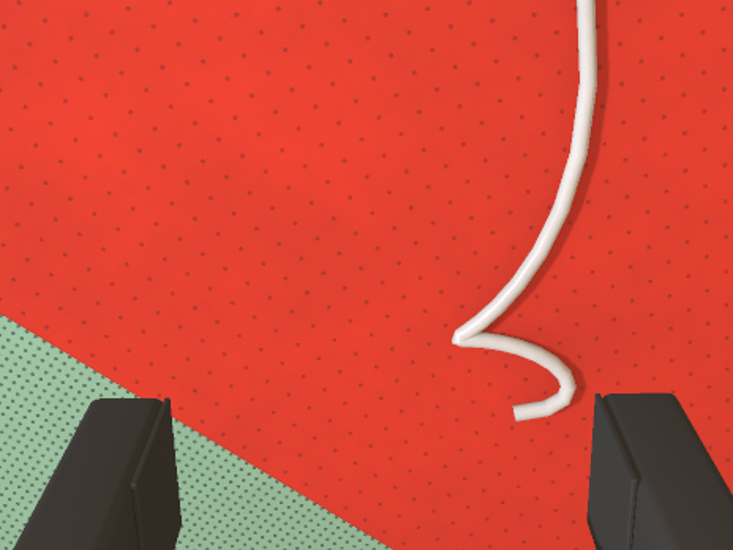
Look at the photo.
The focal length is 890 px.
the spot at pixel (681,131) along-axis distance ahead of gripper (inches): 8.9
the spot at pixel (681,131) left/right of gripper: right
